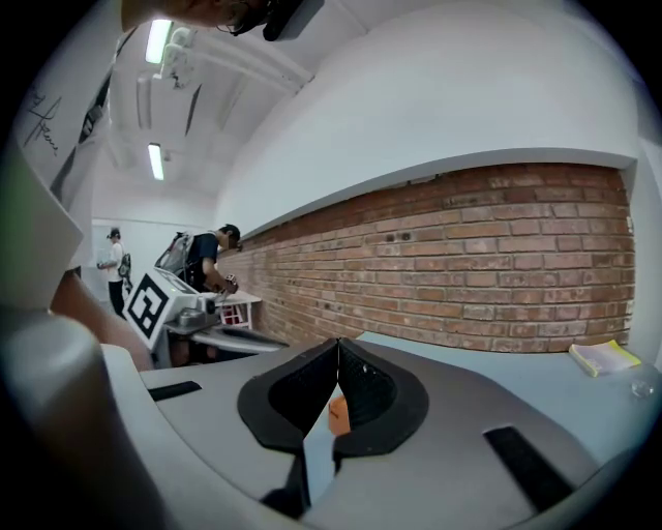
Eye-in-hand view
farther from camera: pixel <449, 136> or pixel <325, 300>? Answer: pixel <325, 300>
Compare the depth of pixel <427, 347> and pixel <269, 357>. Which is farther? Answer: pixel <427, 347>
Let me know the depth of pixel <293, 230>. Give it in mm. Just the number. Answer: 1129
